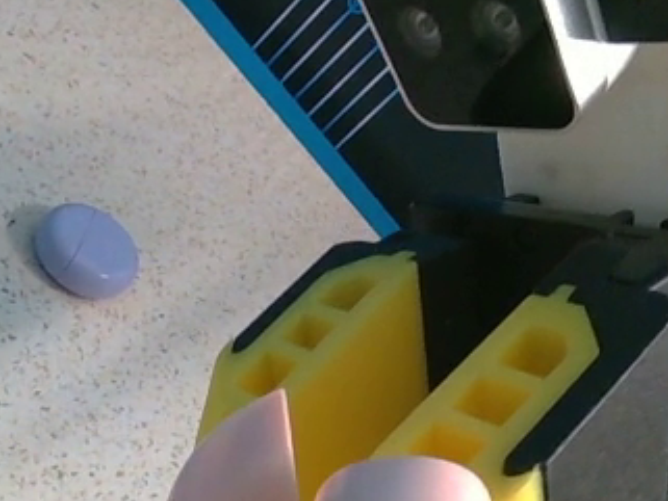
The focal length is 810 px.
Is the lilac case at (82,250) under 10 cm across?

Yes

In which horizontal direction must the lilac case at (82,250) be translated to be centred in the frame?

Right

